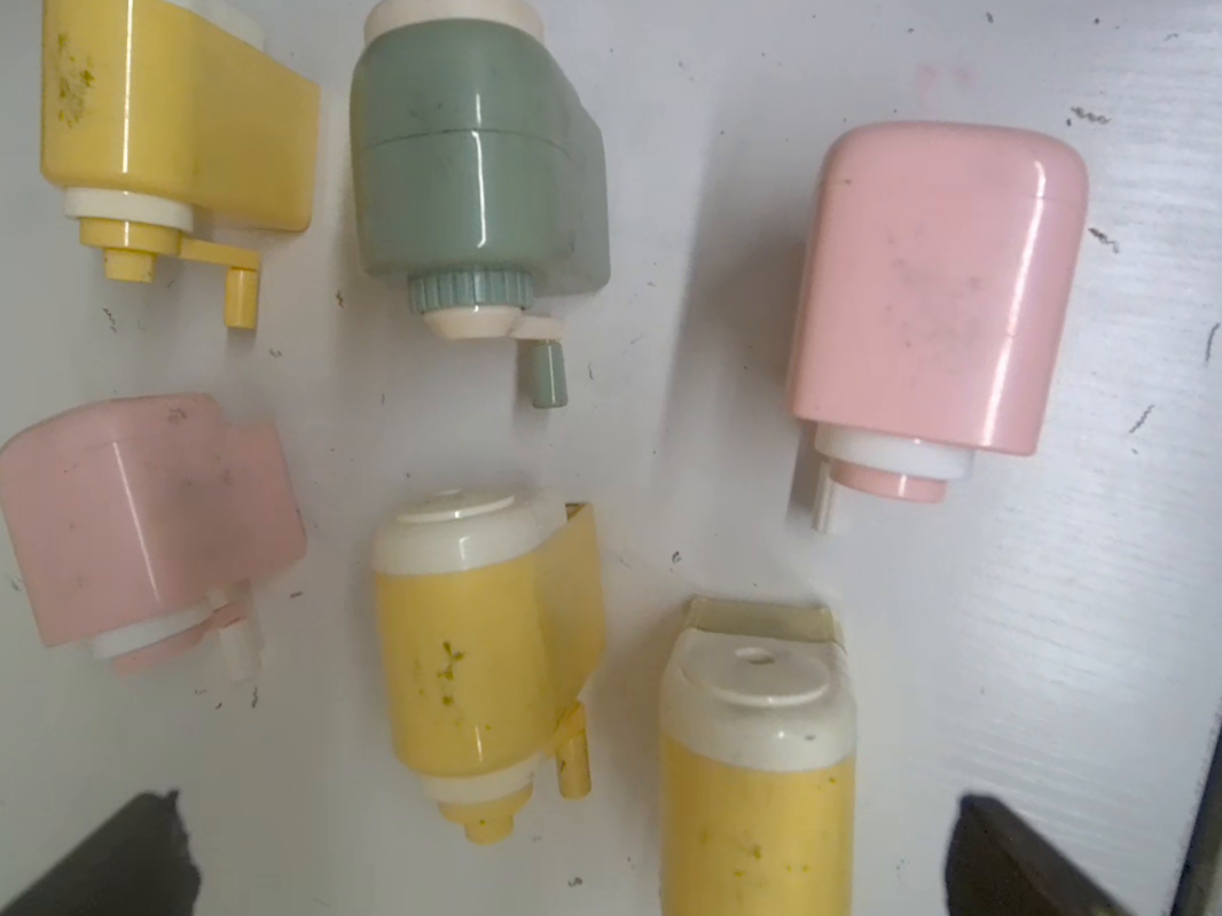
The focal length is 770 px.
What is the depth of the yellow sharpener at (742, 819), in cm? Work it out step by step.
Physical size ≈ 4.3 cm
Endpoints: (662, 819), (854, 819)
Apparent size = 854 - 662 = 192 px
Distance = focal length × physical size / apparent size = 770 × 4.3 / 192 = 17.2 cm
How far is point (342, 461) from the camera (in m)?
0.29
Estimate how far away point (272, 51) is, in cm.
28.8
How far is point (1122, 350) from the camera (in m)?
0.22
